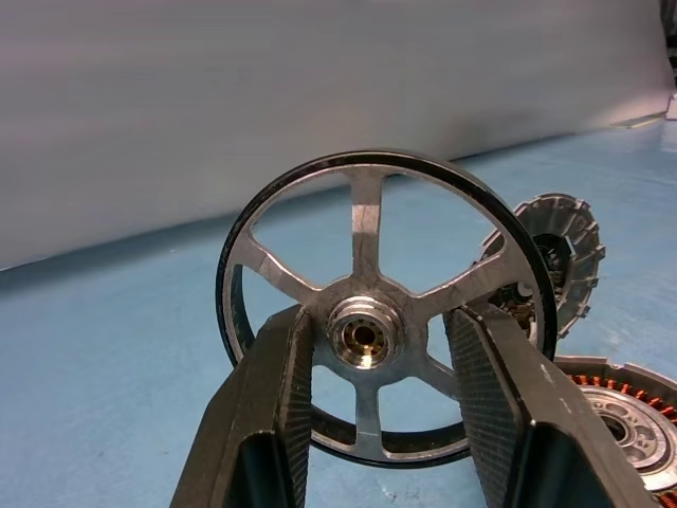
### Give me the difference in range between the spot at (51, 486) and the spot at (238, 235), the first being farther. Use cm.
about 16.3cm

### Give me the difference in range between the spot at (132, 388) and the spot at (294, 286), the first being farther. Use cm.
about 23.2cm

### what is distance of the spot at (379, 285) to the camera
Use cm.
about 9.4cm

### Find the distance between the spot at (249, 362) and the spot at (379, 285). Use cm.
about 3.4cm

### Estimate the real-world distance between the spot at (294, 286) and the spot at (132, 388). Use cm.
about 29.6cm

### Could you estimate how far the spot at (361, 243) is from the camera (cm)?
about 9.3cm

